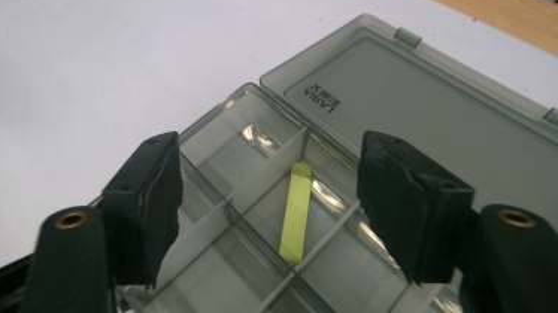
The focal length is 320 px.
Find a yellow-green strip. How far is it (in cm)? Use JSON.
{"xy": [297, 213], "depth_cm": 19.7}
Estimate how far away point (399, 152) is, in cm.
7.8
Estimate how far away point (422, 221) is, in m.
0.067
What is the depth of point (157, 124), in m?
0.247
